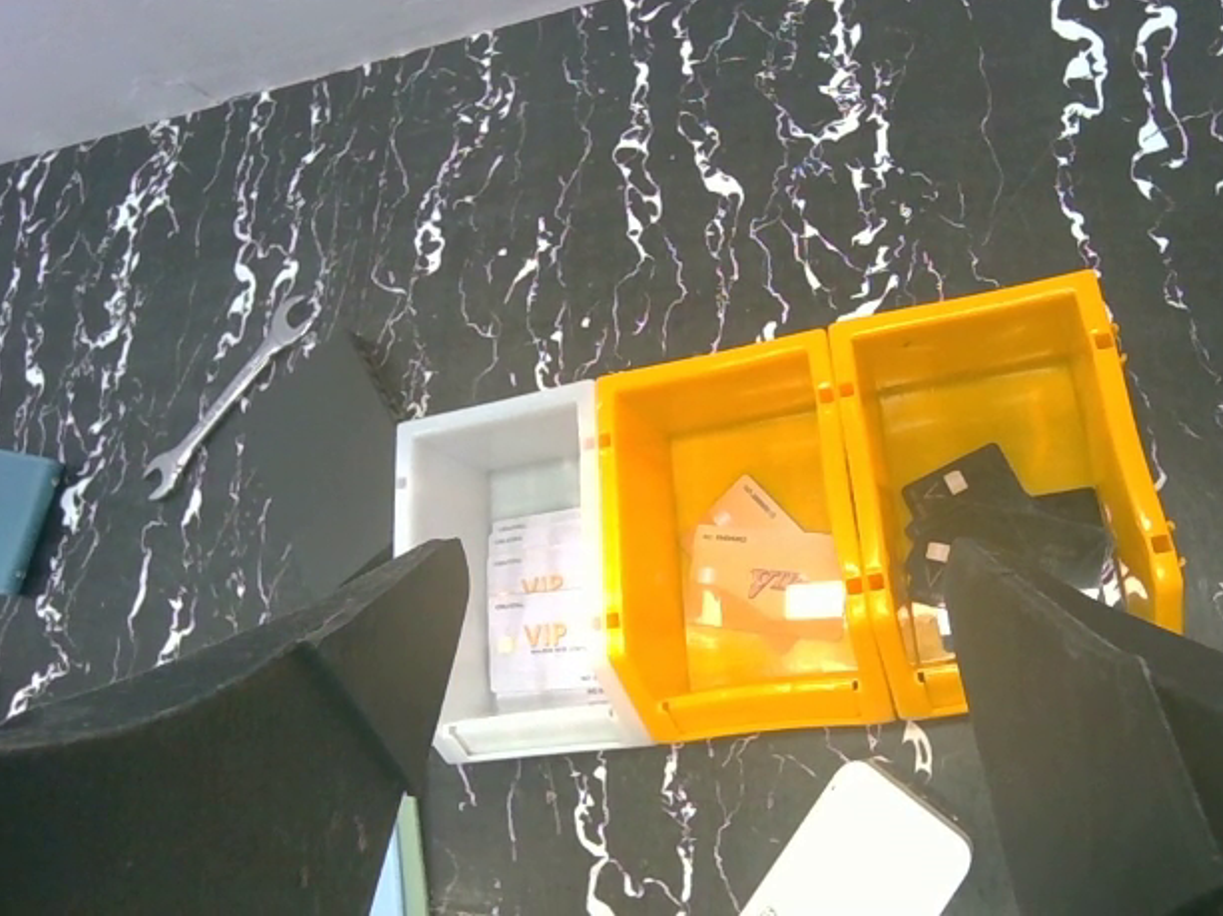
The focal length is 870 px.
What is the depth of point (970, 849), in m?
0.379
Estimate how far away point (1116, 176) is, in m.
0.465
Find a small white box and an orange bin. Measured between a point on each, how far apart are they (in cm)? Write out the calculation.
Small white box: pixel (493, 458), depth ≈ 50.5 cm
Orange bin: pixel (717, 418), depth ≈ 47.4 cm
Gap in the image plane ≈ 13.2 cm
Depth gap = 50.5 − 47.4 = 3.1 cm
Total distance = √(gap in the image plane² + depth gap²) = √(13.2² + 3.1²) = 13.6 cm
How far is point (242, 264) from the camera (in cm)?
67.0
